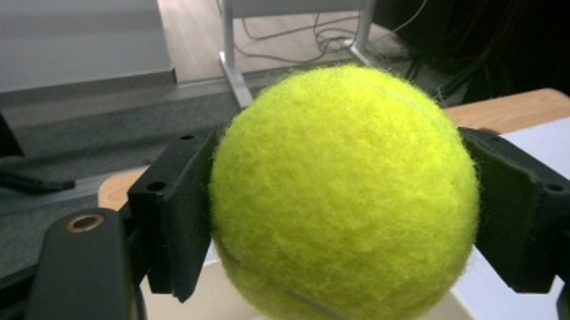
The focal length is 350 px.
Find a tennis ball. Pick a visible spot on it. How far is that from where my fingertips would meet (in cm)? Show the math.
Where the fingertips would meet: at (328, 166), depth: about 10.8 cm
Tennis ball: at (343, 189), depth: about 7.4 cm
Ahead = object depth - fingertip depth = 7.4 - 10.8 = -3.4 cm
Right of the fingertips: about 0.2 cm
Down from the fingertips: about 0.6 cm
Distance = sqrt(ahead^2 + right^2 + down^2) = sqrt((-3.4)^2 + 0.2^2 + 0.6^2) = 3.5 cm
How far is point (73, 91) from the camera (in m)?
1.493
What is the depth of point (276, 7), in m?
1.684
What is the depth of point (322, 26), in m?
2.367
